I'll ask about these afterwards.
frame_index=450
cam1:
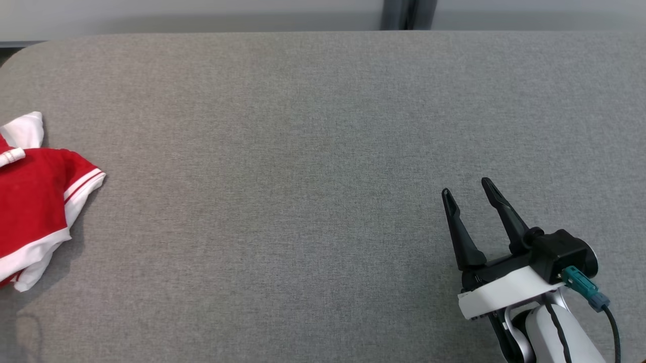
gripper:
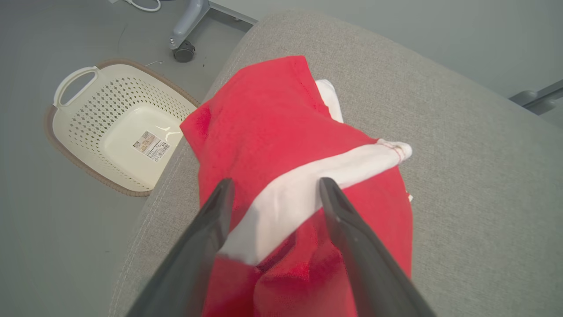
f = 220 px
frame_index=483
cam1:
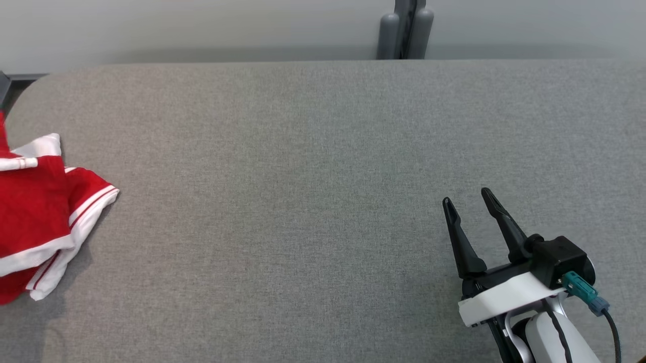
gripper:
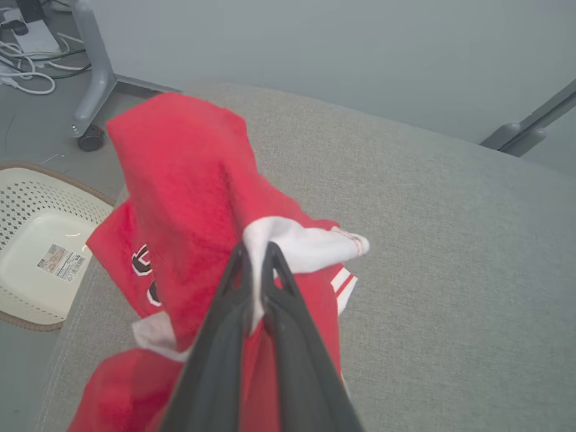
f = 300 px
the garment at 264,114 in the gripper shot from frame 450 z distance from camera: 0.141 meters.
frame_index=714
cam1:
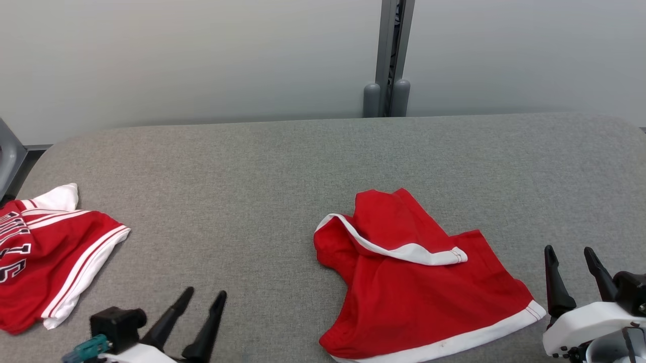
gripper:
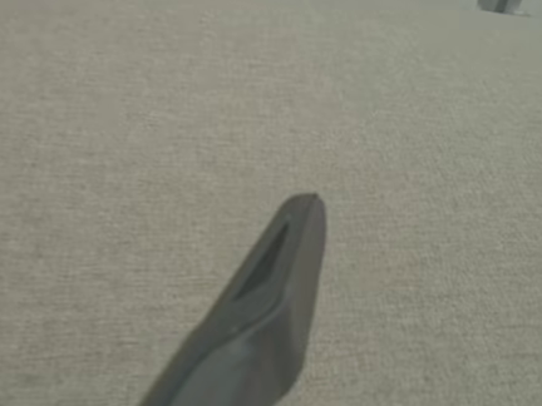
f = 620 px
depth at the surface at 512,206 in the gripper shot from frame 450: 0.240 meters.
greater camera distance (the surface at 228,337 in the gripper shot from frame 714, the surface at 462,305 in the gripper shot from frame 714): The surface at 462,305 in the gripper shot from frame 714.
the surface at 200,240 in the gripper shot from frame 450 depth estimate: 0.070 meters.
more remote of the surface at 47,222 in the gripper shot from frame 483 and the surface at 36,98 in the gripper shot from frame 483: The surface at 36,98 in the gripper shot from frame 483.
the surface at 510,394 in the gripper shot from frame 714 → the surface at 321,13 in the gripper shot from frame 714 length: 0.276 meters.
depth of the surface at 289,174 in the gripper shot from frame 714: 0.275 meters.
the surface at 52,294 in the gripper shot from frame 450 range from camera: 0.433 meters.
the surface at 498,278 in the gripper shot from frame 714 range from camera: 0.242 meters.
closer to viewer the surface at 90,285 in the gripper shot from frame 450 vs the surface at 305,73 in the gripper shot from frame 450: The surface at 305,73 in the gripper shot from frame 450.
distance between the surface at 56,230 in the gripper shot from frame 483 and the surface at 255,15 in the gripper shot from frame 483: 0.548 meters.
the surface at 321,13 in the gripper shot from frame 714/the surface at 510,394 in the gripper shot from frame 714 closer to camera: The surface at 510,394 in the gripper shot from frame 714.
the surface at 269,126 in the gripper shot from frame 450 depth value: 0.133 meters.
